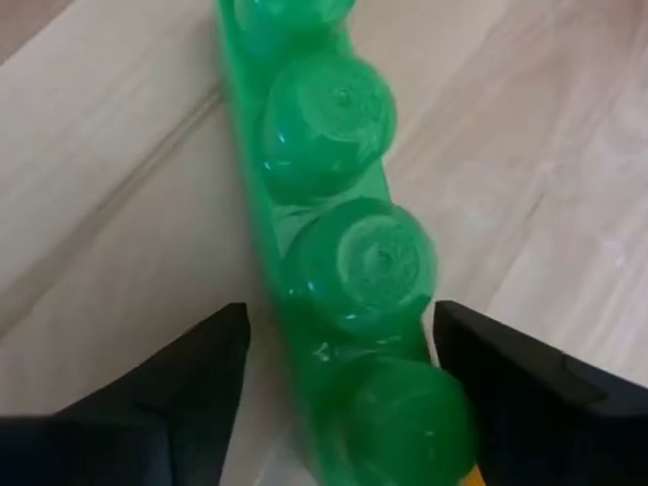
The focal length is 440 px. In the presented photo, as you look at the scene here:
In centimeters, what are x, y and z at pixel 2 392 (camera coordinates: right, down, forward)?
(-6.8, 3.1, 8.6)

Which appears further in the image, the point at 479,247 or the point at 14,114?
the point at 479,247

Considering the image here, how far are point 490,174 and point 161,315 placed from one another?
0.316 feet

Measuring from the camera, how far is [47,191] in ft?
0.310

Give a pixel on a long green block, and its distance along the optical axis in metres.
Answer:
(330, 231), 0.079 metres

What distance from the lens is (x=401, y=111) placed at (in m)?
0.122

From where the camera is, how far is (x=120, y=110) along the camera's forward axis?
0.102 m

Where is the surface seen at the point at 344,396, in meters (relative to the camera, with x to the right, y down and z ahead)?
(0.004, 0.028, 0.079)

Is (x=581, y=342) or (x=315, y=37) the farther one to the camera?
(x=581, y=342)

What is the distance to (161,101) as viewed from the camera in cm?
10.4

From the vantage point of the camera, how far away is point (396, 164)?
0.392ft

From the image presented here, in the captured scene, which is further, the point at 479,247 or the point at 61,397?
the point at 479,247

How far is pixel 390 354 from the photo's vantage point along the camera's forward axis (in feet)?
0.279

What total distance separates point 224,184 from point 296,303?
0.127 feet

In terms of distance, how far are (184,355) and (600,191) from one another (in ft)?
0.424

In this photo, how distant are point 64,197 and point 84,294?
2.3 centimetres

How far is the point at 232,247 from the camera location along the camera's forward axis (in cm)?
10.4

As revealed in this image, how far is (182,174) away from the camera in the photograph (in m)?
0.103
